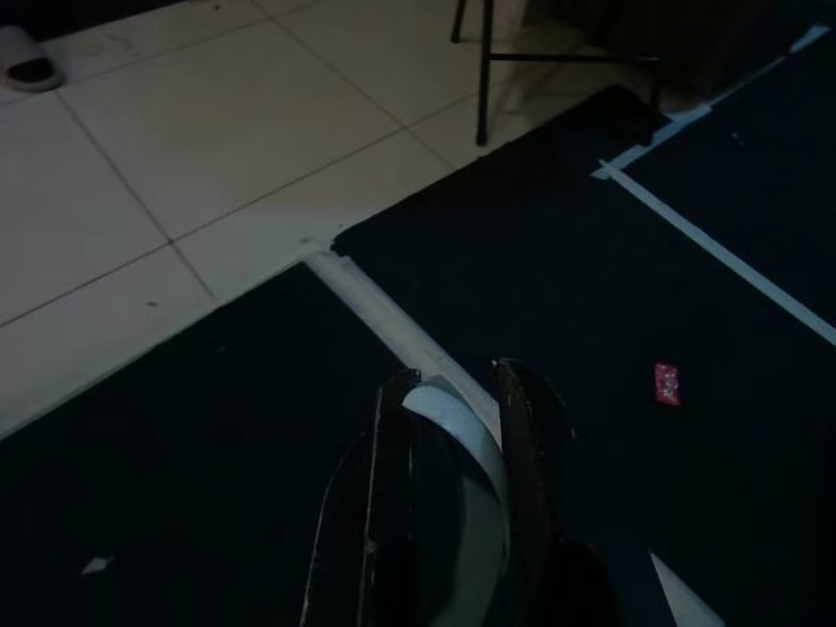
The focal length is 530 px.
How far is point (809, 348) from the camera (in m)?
0.90
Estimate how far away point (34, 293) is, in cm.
88.6
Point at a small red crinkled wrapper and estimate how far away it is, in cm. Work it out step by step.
Location: (666, 382)
Opposite edges: (667, 363), (667, 404)
Apparent size = 404 - 363 = 41 px
Physical size ≈ 6.8 cm
Distance = focal length * physical size / apparent size = 530 * 6.8 / 41 = 87.9 cm
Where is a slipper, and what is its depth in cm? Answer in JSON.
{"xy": [26, 59], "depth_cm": 111.5}
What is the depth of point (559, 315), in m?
0.89
